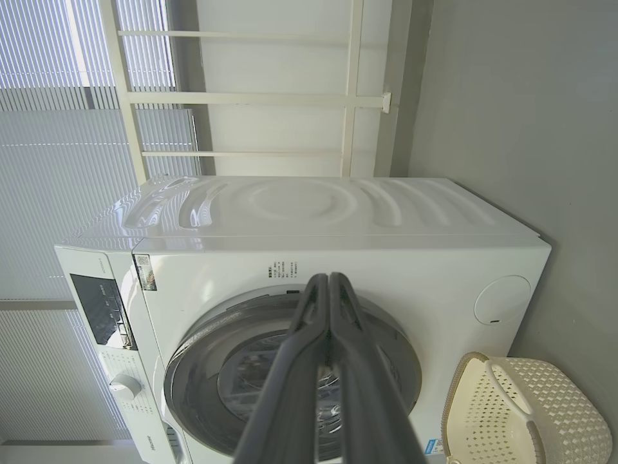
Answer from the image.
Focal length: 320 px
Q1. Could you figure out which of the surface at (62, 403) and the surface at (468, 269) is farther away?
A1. surface at (62, 403)

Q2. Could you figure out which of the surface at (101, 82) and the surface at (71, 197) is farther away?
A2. surface at (71, 197)

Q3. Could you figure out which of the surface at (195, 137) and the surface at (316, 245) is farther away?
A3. surface at (195, 137)

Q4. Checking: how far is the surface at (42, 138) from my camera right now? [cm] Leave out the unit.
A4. 117.1

